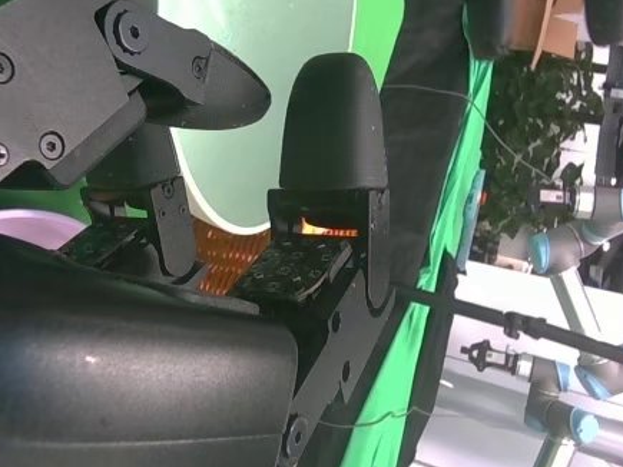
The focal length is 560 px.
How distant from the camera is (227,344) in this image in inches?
3.63

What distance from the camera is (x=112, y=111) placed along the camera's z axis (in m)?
0.109

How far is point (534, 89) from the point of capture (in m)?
4.053

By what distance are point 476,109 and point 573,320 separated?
0.764 metres

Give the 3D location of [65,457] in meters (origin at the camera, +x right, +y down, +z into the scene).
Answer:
(-0.030, 0.027, 0.069)

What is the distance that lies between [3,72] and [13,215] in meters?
0.193

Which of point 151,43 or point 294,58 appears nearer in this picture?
point 151,43

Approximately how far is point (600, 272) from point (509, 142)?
2.111 metres

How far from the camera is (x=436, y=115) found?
1099 millimetres

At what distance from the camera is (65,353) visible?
69mm

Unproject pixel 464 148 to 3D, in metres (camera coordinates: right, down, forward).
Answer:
(0.338, -0.189, 1.225)

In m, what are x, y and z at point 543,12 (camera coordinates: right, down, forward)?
(0.892, -0.852, 2.094)

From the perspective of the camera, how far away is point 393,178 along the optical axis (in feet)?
3.464

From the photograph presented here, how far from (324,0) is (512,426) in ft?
5.142

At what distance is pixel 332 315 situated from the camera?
0.444ft

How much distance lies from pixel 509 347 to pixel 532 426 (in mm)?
198

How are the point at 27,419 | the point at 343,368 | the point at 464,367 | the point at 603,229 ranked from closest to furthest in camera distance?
the point at 27,419 → the point at 343,368 → the point at 603,229 → the point at 464,367

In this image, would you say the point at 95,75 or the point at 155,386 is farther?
the point at 95,75

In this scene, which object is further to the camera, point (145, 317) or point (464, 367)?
point (464, 367)

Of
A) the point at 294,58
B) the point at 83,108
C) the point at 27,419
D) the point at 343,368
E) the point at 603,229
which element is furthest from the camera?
the point at 603,229

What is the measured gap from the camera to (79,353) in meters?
0.070

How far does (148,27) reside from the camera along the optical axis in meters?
0.115

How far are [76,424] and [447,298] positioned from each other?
0.882 metres
